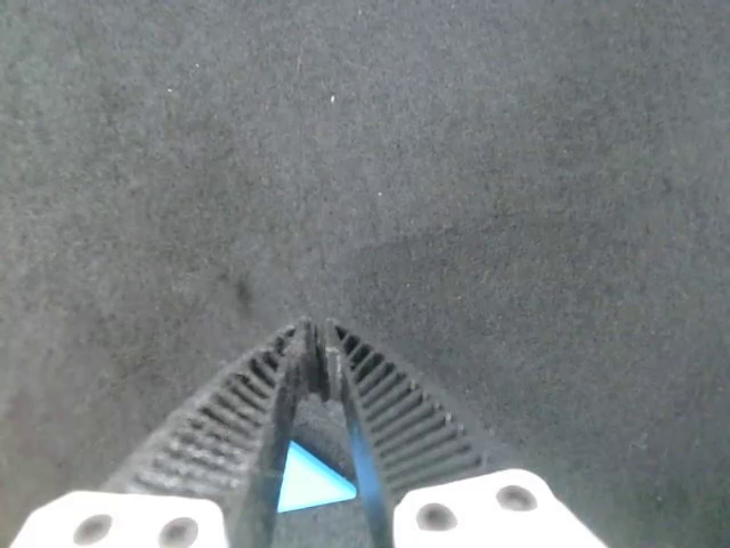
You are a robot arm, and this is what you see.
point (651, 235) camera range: 15.0 cm
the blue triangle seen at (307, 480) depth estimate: 14.6 cm
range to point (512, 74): 15.2 cm
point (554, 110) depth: 15.1 cm
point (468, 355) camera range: 15.0 cm
